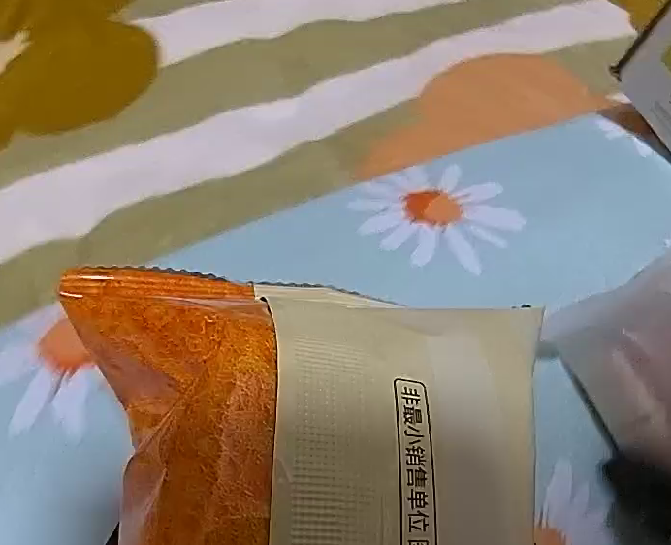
Who is nearer to the camera, the surface at (349, 94) or the surface at (580, 505)?
A) the surface at (580, 505)
B) the surface at (349, 94)

A) the surface at (580, 505)

Who is nearer to the camera, the surface at (351, 356) or the surface at (618, 288)?
A) the surface at (618, 288)
B) the surface at (351, 356)

B) the surface at (351, 356)

Please report the distance between the lens and the surface at (449, 148).
A) 274 mm
B) 458 mm
C) 765 mm

B) 458 mm

Say the depth of the surface at (382, 96).
A) 1082 mm
B) 5054 mm
C) 2338 mm
D) 500 mm

D) 500 mm

